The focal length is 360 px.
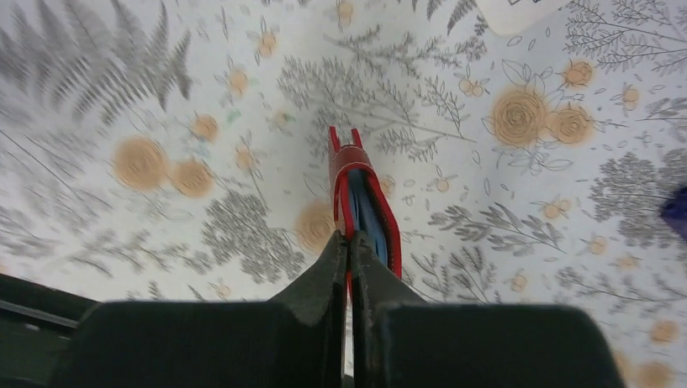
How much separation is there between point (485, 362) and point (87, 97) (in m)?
0.328

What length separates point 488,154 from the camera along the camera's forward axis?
10.85 inches

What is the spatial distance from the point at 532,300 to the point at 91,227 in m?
0.350

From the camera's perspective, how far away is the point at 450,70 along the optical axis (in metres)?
0.270

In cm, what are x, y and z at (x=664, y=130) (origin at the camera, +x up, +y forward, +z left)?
(4.9, 27.3, -24.9)

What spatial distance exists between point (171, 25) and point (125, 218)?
149 millimetres

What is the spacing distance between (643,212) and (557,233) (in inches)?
2.80

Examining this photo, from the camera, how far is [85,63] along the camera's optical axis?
270mm

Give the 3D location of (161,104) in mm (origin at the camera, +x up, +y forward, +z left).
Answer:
(67, 273, 135)

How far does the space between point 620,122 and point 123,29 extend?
0.382m

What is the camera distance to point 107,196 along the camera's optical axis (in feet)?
0.915

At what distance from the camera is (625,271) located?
0.283 m

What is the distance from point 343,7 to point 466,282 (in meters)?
0.230

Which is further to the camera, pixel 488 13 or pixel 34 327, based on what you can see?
pixel 34 327

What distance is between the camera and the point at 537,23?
26.7cm

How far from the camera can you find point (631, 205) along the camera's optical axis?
0.279 m

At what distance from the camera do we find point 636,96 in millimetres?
271

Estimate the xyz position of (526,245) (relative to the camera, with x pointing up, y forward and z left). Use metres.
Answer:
(-0.041, 0.282, -0.144)

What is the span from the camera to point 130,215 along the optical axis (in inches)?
11.03
